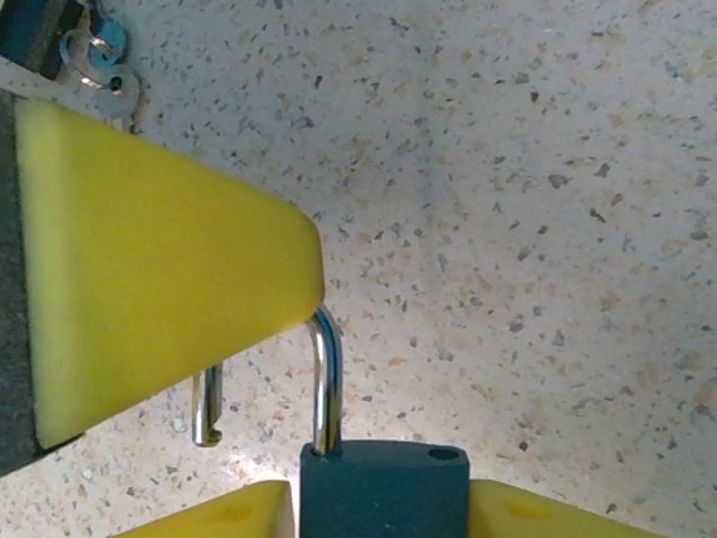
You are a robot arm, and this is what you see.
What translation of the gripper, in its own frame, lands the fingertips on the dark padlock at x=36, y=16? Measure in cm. left: 11.4cm, up: 6.5cm, forward: 15.1cm
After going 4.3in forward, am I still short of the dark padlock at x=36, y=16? yes
